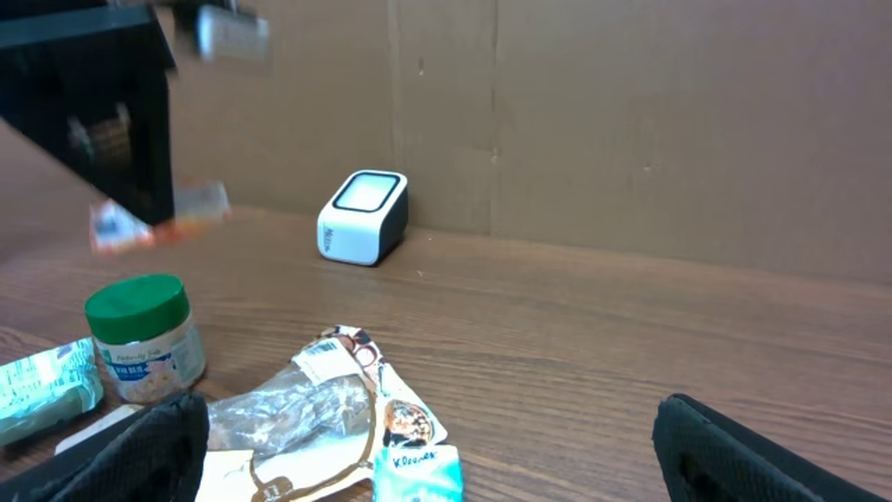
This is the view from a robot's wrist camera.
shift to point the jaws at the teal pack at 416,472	0.6 inches to the left / 6.3 inches down
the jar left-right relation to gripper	Left
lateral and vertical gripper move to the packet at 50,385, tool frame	11.7 inches to the left / 6.4 inches down
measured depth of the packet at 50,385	13.3 inches
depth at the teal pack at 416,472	10.5 inches
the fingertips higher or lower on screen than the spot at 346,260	Lower
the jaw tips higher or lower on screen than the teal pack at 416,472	Higher
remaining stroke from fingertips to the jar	8.1 inches
